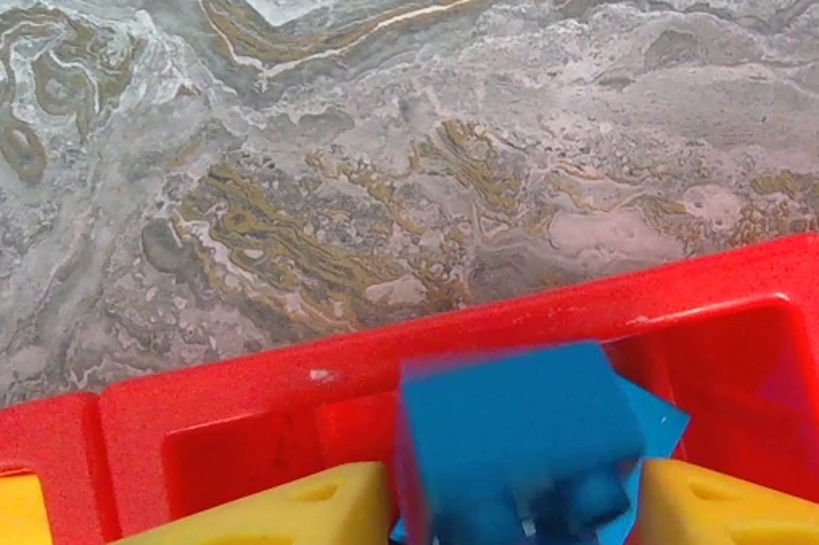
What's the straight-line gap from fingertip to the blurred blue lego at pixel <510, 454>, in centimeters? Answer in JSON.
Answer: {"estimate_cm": 2.0}
